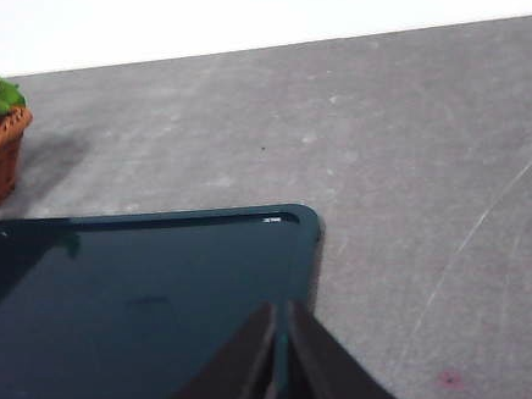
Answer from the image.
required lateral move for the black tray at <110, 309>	Left.
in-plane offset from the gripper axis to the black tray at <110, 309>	Left: 0.10 m, down: 0.11 m.
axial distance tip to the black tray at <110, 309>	0.17 m.
